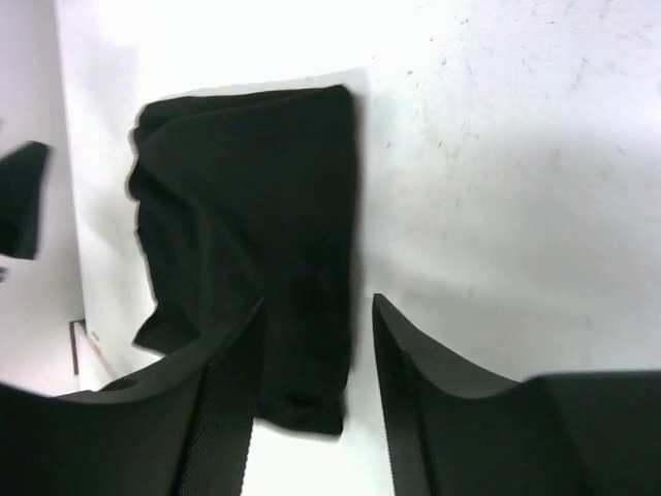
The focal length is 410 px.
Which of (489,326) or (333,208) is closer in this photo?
(489,326)

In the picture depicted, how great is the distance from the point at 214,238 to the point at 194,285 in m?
0.056

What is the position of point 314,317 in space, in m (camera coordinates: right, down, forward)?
(-0.008, 0.031, 0.192)

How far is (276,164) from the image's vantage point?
0.190 metres

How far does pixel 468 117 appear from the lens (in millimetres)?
138

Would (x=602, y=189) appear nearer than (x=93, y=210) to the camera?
Yes

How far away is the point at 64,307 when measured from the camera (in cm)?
61.8

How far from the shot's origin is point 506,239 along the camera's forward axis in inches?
5.30

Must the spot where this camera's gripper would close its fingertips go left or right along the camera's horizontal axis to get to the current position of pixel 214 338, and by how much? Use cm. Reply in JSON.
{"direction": "left", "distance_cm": 2.6}

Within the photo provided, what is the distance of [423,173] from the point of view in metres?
0.153

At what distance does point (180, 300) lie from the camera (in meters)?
0.286

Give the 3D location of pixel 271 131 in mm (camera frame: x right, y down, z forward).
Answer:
(-29, -56, 191)

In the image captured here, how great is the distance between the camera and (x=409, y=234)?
162 mm

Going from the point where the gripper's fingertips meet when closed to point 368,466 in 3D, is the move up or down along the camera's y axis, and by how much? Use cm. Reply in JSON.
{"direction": "down", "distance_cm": 8.7}

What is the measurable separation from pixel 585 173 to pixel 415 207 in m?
0.059

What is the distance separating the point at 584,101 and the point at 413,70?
0.060 metres

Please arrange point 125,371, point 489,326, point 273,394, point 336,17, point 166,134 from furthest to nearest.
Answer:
point 125,371 → point 166,134 → point 273,394 → point 336,17 → point 489,326

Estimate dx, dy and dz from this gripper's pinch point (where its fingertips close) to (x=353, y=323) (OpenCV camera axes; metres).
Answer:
(0.015, 0.015, 0.044)

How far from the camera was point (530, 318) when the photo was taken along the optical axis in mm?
133

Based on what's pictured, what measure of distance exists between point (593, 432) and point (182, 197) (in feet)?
0.789

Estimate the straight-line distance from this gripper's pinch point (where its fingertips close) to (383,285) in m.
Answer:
0.038

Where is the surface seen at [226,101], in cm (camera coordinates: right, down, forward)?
(-6.0, -8.5, 23.1)

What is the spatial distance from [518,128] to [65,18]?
0.536m

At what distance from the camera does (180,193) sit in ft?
0.773

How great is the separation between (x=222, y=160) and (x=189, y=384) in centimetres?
15.6

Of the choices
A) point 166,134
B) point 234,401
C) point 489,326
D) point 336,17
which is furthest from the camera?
point 166,134

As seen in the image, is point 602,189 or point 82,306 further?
point 82,306
